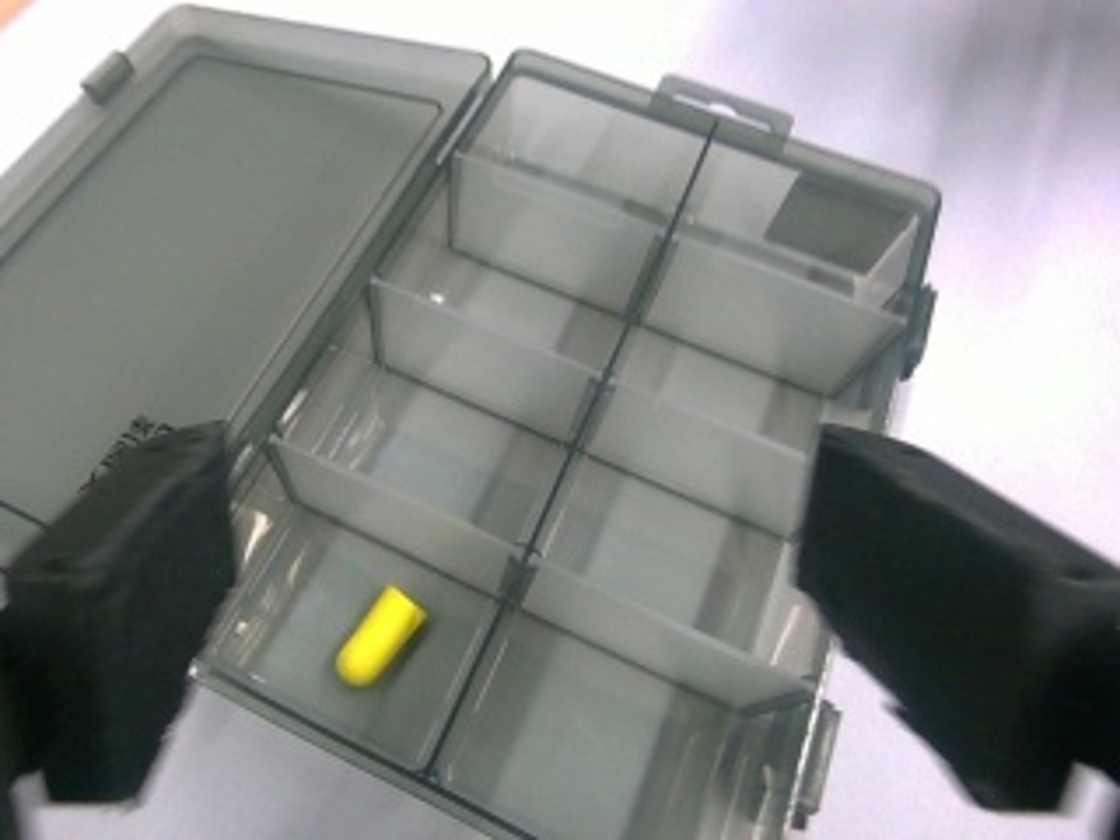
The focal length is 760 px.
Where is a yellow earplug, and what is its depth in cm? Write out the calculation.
Position in the image: (383, 631)
Edges: (347, 683), (409, 598)
Size in the image = sqrt((409 - 347)**2 + (683 - 598)**2) = 105 px
True size ~ 2.5 cm
Distance = focal length * true size / size in the image = 760 * 2.5 / 105 = 18.1 cm
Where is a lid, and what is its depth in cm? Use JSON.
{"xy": [131, 278], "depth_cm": 23.9}
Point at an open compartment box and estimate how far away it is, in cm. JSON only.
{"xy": [617, 435], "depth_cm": 20.0}
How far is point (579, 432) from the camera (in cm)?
20.2
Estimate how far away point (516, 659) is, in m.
0.19
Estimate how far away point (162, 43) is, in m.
0.28
